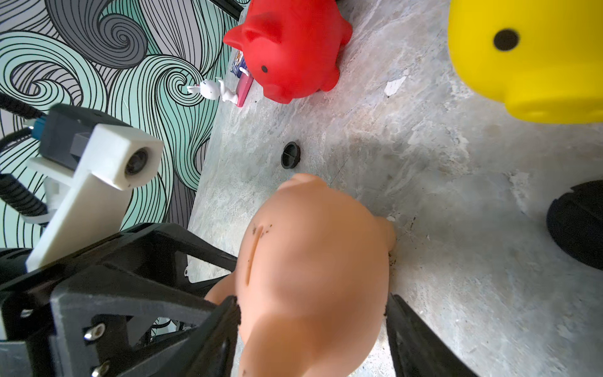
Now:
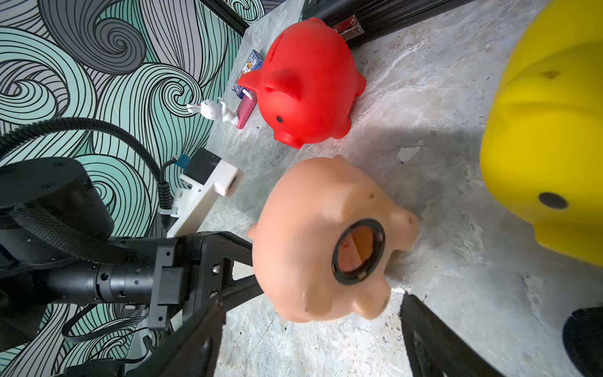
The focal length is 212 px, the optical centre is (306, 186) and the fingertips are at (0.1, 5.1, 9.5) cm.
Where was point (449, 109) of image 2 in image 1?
[433, 31]
